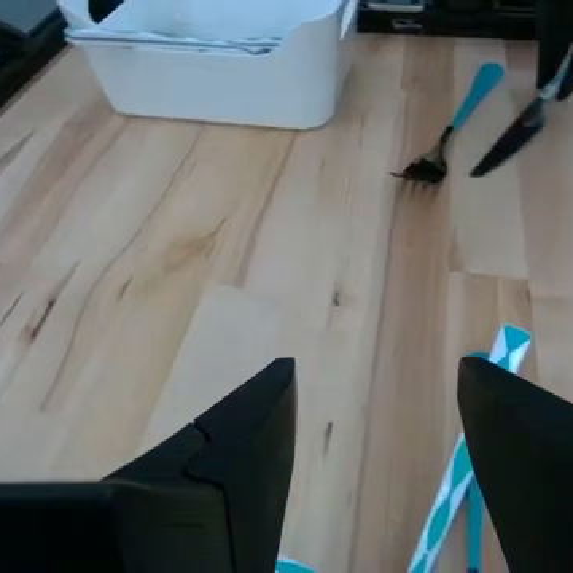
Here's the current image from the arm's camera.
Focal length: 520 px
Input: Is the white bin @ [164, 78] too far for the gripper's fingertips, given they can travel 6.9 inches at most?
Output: Yes
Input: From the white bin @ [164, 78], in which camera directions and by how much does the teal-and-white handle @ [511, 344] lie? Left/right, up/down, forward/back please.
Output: Right: 7.9 inches; down: 6.9 inches; back: 5.1 inches
